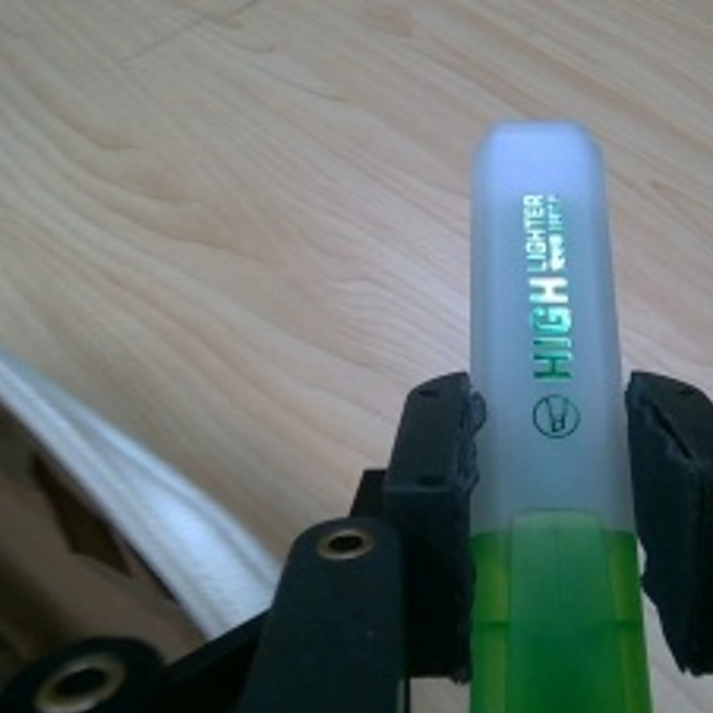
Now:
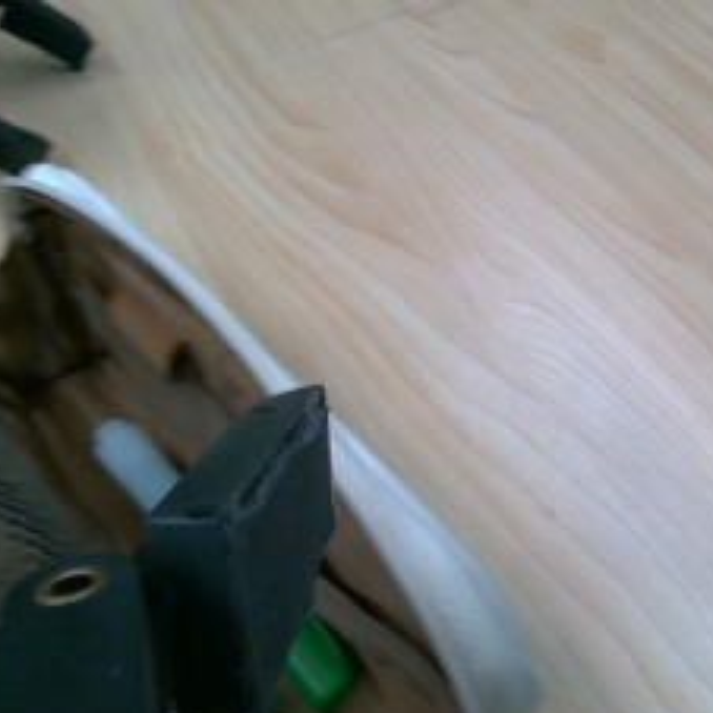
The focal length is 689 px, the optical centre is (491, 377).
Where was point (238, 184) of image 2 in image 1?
[53, 218]
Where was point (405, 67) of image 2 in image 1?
[212, 73]
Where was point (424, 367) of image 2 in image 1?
[261, 361]
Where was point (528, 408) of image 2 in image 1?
[367, 380]
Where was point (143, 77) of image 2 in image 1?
out of view
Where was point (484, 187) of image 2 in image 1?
[303, 176]
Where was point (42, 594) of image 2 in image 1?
on the gripper
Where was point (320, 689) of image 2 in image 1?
hidden
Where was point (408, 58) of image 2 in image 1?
[215, 63]
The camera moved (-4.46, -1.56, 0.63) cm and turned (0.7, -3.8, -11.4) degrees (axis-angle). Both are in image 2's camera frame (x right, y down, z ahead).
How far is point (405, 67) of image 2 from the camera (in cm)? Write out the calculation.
Same point in image 1: (212, 73)
Lens distortion: small
Without the rotation = (212, 73) rotated by (-0.7, 3.8, 11.4) degrees = (327, 46)
Parallax in x = 327 - 405 = -78 px
Pixels from centre = 327 - 491 = -164 px
Depth = (focal length · move right - pixels from centre · move ahead) / parallax = (689 · (-4.46) - (-164) · 0.63) / (-78) = (-3072.94 - (-103.32)) / (-78) = -2969.62 / (-78) = 38.1 cm
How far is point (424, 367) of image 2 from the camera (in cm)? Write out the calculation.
Same point in image 1: (261, 361)
Lens distortion: small
Without the rotation = (261, 361) rotated by (-0.7, 3.8, 11.4) degrees = (317, 330)
Parallax in x = 317 - 424 = -107 px
Pixels from centre = 317 - 491 = -174 px
Depth = (focal length · move right - pixels from centre · move ahead) / parallax = (689 · (-4.46) - (-174) · 0.63) / (-107) = (-3072.94 - (-109.62)) / (-107) = -2963.32 / (-107) = 27.7 cm
